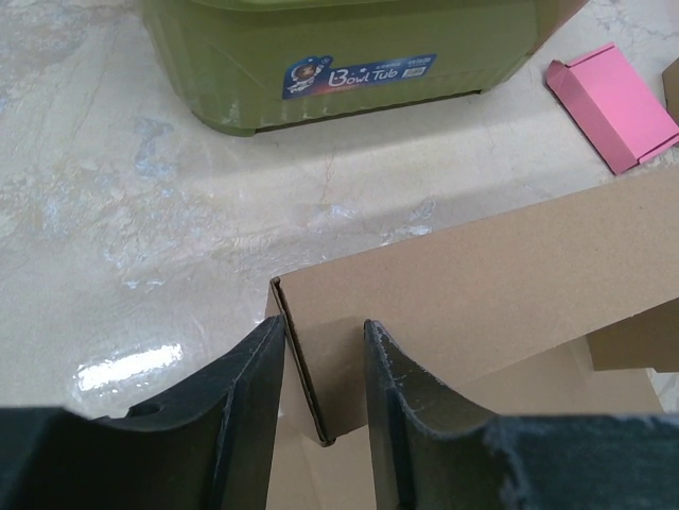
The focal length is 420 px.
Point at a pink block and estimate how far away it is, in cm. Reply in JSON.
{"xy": [626, 122], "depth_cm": 42.3}
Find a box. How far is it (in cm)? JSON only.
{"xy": [482, 298], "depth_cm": 16.1}
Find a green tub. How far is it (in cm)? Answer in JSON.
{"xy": [253, 64], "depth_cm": 25.6}
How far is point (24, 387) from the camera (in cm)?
27.4
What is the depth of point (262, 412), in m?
0.101
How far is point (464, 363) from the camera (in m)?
0.151
